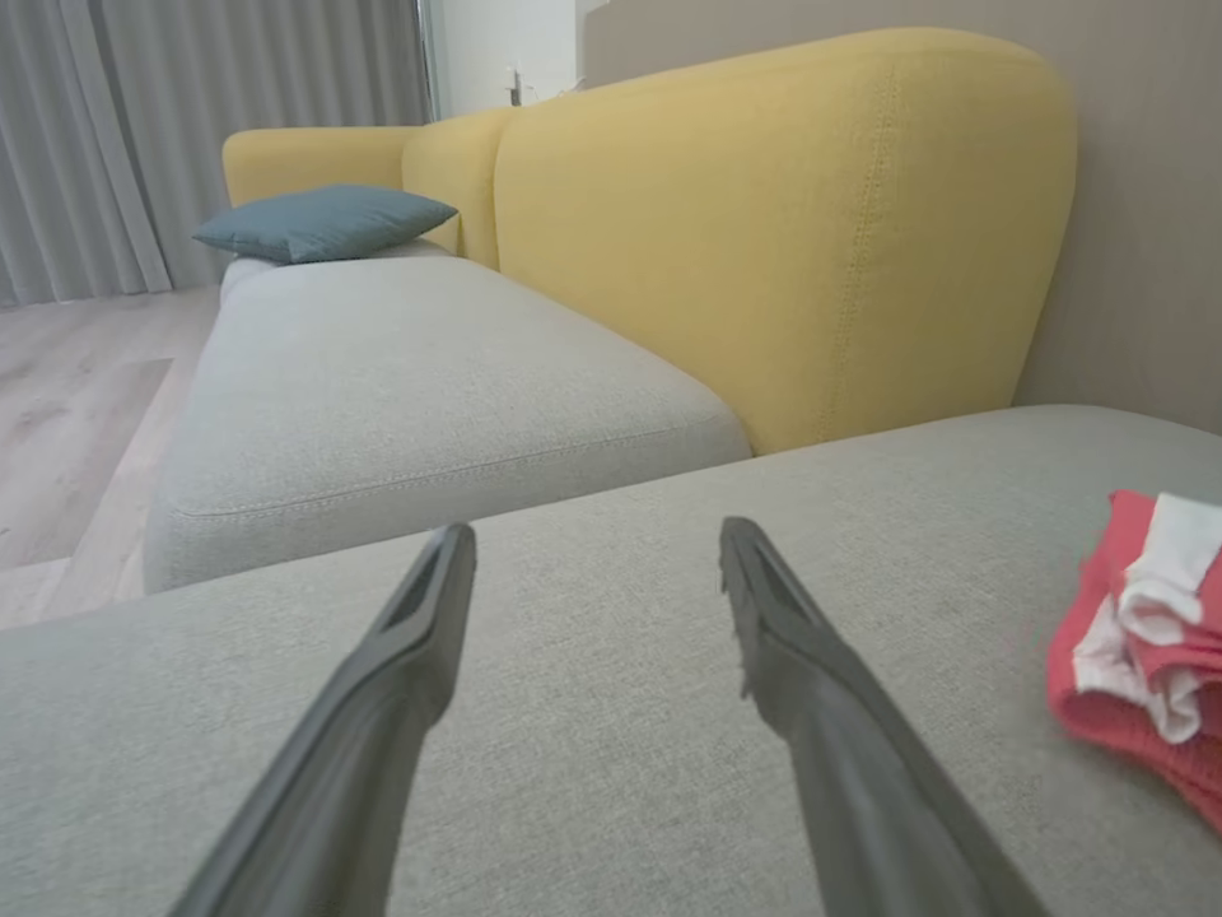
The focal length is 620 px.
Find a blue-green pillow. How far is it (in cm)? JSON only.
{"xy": [343, 220], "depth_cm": 145.7}
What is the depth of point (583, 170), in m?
0.990
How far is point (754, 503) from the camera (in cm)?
37.7
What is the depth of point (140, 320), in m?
2.507
